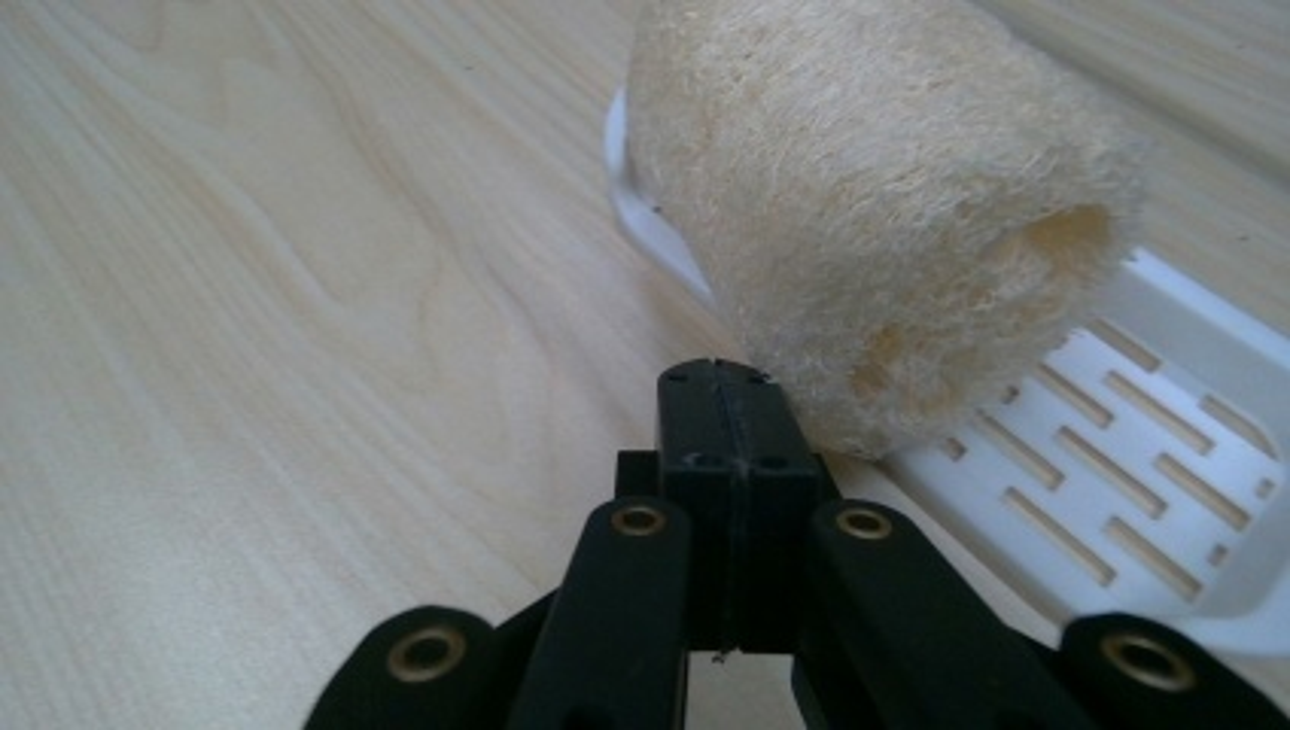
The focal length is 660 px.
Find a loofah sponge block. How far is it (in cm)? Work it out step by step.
Location: (889, 171)
Edge pixels: (712, 285), (1022, 44)
Apparent size = √((1022 − 712)² + (285 − 44)²) = 393 px
Real size ≈ 5.6 cm
Depth = focal length × real size ÷ apparent size = 660 × 5.6 ÷ 393 = 9.4 cm
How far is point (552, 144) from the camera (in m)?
0.170
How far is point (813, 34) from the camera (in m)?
0.099
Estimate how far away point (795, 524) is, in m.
0.073
